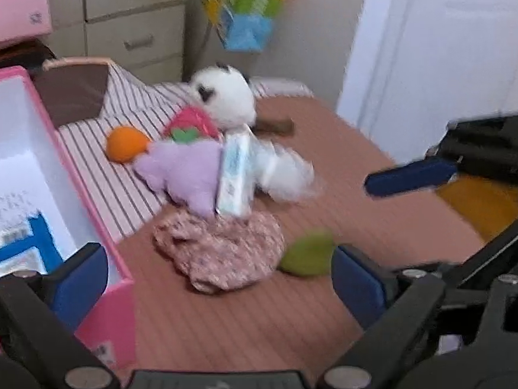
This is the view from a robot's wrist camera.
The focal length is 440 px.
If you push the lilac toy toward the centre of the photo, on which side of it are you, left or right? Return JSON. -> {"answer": "left"}
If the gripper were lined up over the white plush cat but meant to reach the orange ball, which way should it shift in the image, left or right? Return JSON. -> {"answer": "left"}
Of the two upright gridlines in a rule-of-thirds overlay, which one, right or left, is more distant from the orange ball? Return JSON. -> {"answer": "right"}
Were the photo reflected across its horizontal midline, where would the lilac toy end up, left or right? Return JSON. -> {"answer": "left"}
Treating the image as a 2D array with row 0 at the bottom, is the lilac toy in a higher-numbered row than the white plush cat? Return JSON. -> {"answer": "no"}
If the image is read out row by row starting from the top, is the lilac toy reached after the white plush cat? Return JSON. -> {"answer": "yes"}
